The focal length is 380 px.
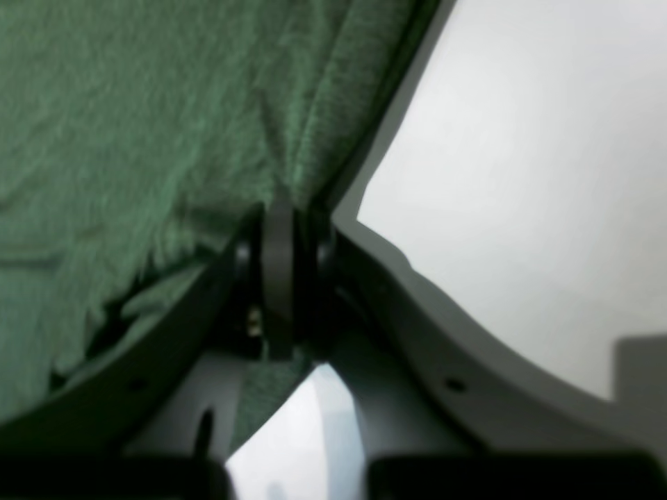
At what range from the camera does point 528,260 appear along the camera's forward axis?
0.332ft

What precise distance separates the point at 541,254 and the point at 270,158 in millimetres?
89

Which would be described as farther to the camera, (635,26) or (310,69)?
(310,69)

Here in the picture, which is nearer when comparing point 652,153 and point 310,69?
point 652,153

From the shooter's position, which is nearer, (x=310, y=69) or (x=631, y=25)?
(x=631, y=25)

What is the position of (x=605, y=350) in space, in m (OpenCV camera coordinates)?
(0.065, 0.024, 0.094)

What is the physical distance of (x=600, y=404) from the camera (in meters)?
0.094

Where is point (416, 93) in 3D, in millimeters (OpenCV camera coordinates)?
(24, -45, 111)

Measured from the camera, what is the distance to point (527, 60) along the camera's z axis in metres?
0.101

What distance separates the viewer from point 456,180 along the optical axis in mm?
110

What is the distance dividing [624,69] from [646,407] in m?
0.078

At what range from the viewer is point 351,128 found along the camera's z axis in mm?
116

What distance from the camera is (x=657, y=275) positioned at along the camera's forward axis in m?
0.089

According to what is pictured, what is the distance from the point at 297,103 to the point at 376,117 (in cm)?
3.0

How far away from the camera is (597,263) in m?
0.094

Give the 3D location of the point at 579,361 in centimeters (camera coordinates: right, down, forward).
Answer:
(6.0, 2.7, 9.6)

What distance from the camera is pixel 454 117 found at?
111mm

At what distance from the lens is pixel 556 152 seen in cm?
9.8

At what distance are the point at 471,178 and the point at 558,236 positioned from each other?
0.026 meters
